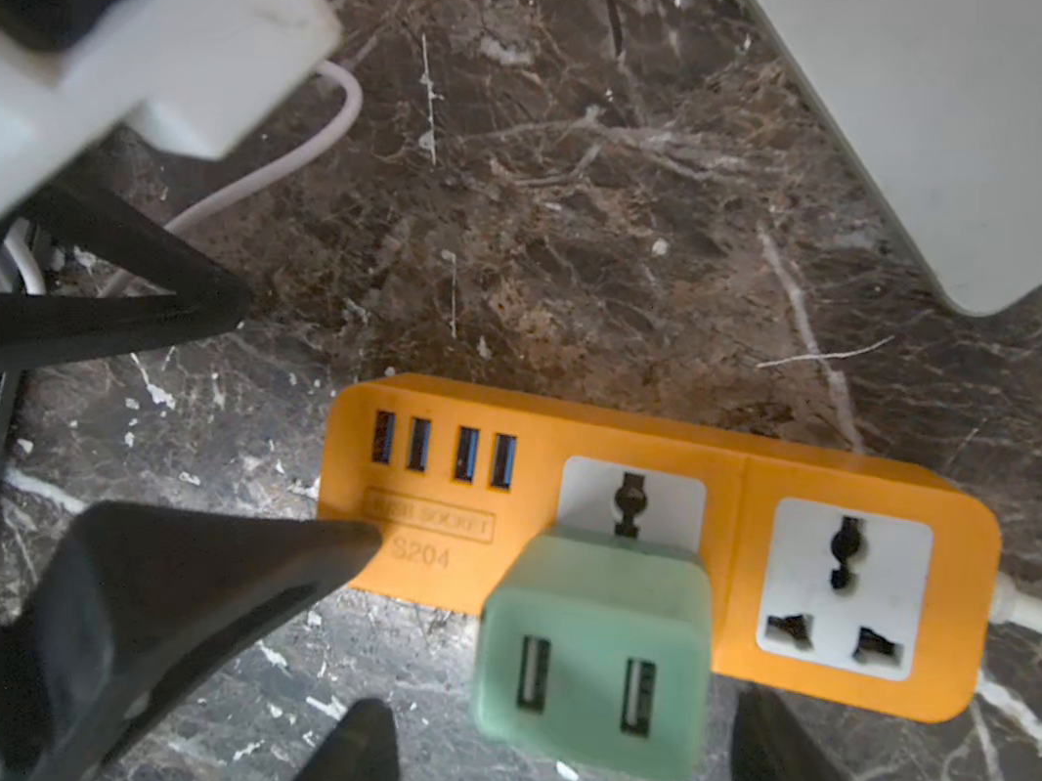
Work out whether the orange power strip or the pale green block is the more distant one. Answer: the orange power strip
Measure the width of the pale green block from the image. Use millimeters. Answer: 40mm
